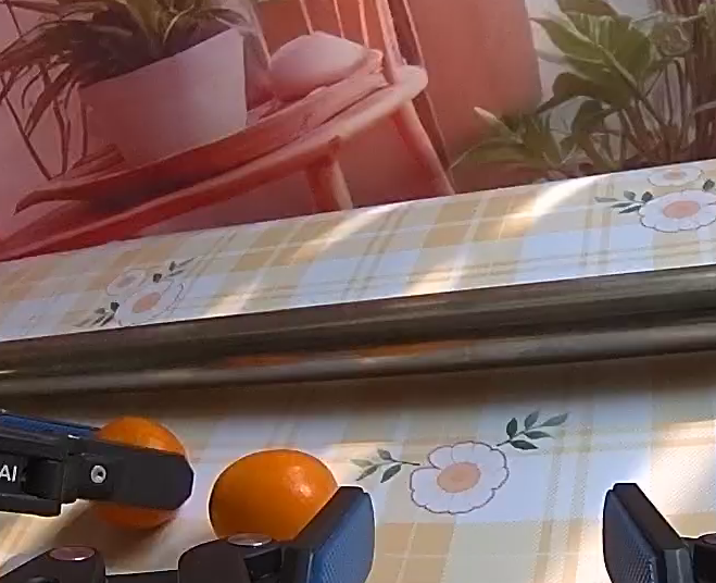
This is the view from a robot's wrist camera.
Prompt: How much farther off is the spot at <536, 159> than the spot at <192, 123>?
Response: Looks like 12.7 cm.

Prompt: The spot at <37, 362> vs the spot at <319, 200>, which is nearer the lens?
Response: I'd say the spot at <37, 362>.

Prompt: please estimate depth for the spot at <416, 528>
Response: It's about 23.4 cm away.

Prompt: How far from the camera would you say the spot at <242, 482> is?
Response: I'd say 23.0 cm.

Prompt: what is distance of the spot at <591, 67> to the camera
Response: Close to 75.4 cm.

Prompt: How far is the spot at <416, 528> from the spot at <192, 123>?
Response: About 50.3 cm, straight-line.

